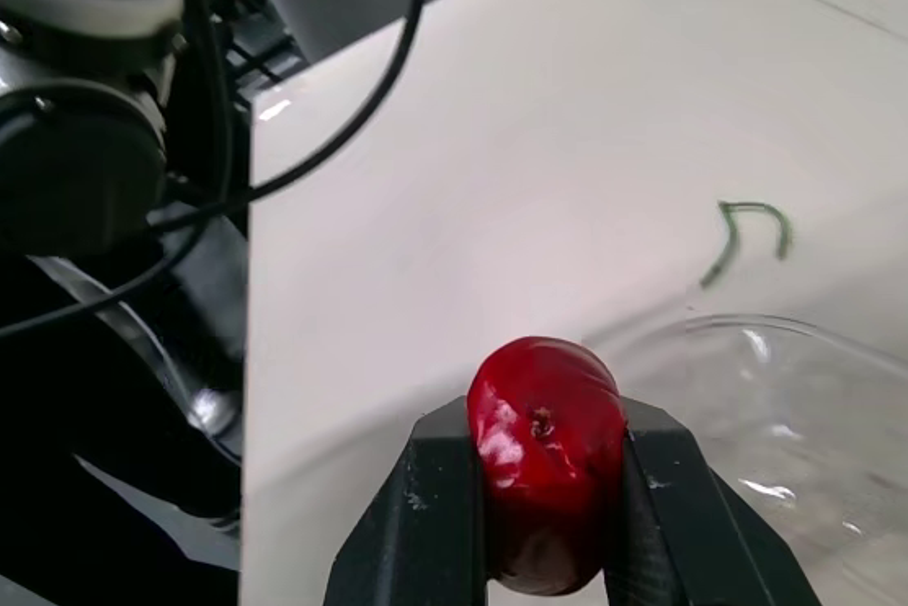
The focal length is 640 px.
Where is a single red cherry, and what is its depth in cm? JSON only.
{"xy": [543, 456], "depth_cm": 7.2}
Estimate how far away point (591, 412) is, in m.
0.076
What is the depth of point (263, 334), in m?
0.359
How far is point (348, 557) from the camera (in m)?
0.064
